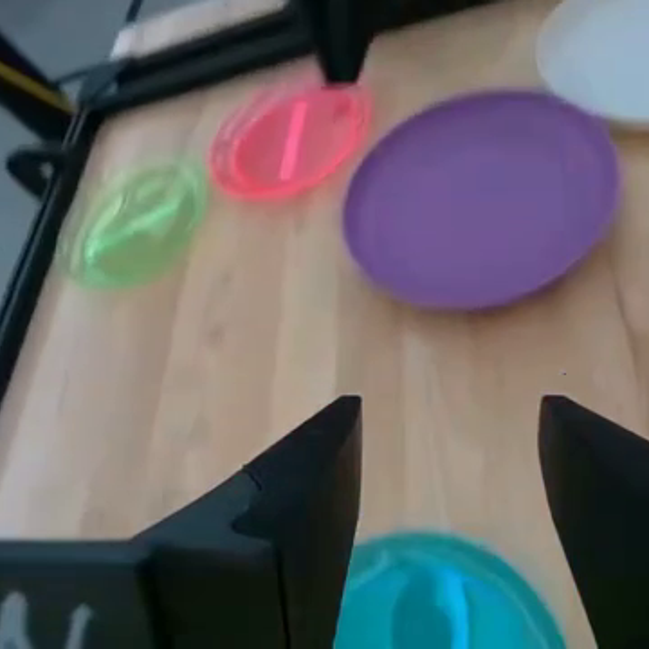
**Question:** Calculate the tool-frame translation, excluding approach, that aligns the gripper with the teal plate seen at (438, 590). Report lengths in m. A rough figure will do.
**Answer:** right: 0.01 meters and down: 0.18 meters

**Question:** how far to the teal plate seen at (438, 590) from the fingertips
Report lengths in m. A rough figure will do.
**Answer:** ~0.24 meters

